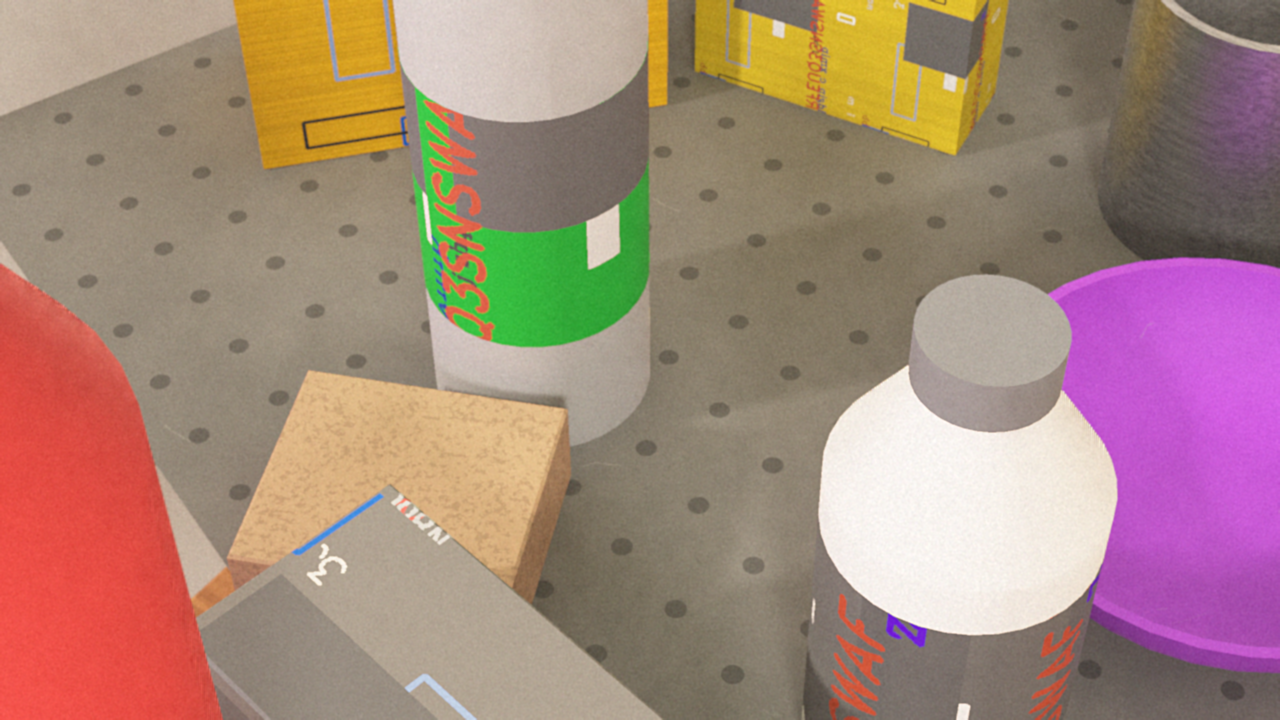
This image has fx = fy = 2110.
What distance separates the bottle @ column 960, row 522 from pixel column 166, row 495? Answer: approximately 28.1 in
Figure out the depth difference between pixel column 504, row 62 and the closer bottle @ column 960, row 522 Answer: approximately 2.5 in
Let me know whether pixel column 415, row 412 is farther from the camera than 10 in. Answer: yep
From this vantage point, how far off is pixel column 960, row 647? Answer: approximately 16.9 in
